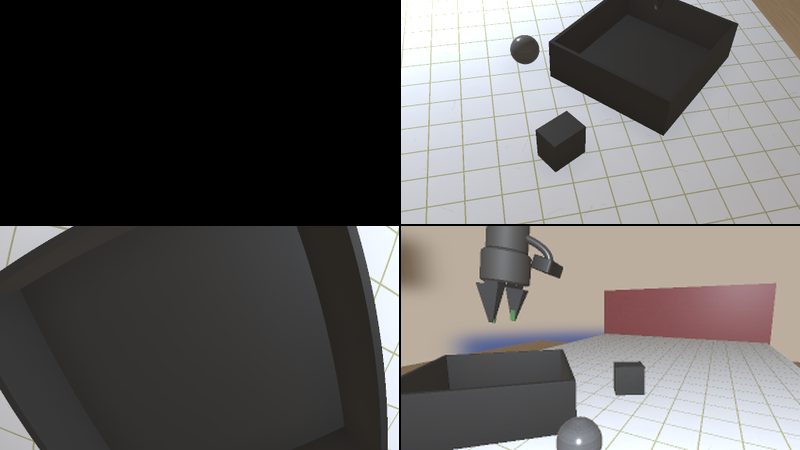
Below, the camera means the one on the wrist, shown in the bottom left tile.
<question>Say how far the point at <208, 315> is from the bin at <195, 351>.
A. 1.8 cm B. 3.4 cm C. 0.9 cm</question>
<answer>B. 3.4 cm</answer>
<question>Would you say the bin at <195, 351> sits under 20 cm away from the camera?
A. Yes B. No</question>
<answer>B. No</answer>
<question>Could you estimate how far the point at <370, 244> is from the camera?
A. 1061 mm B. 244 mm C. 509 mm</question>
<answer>B. 244 mm</answer>
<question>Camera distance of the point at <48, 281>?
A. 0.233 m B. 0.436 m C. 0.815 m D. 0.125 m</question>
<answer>A. 0.233 m</answer>
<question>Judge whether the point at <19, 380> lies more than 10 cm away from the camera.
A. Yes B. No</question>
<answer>A. Yes</answer>
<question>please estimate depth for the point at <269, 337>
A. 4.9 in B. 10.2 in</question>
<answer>B. 10.2 in</answer>
